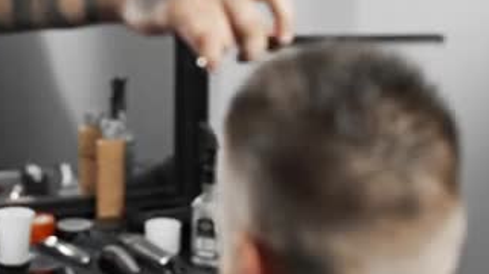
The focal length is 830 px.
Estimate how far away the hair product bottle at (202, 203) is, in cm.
181.2
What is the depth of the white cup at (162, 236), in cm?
183.7
